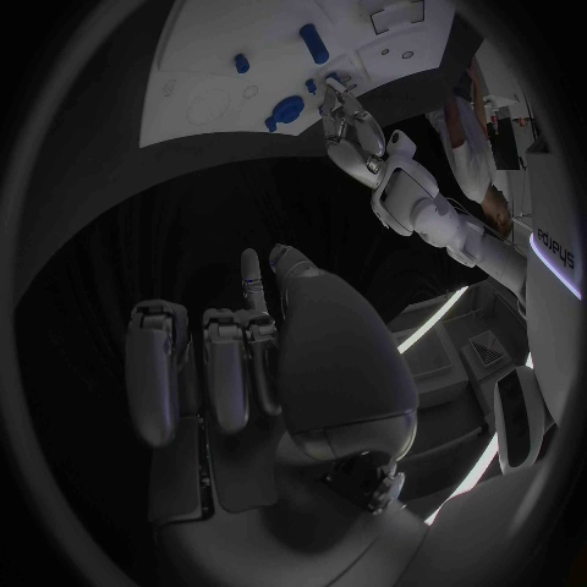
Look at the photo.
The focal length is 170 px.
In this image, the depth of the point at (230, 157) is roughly 346 millimeters.
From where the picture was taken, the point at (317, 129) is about 401 millimeters away.
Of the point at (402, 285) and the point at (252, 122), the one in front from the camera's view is the point at (252, 122).
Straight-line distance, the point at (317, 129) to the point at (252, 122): 257 millimeters.
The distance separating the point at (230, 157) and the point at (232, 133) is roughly 103 millimeters.
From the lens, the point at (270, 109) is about 228 millimeters away.
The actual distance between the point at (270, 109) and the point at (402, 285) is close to 1332 millimeters.
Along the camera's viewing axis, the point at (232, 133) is 254 millimeters out.
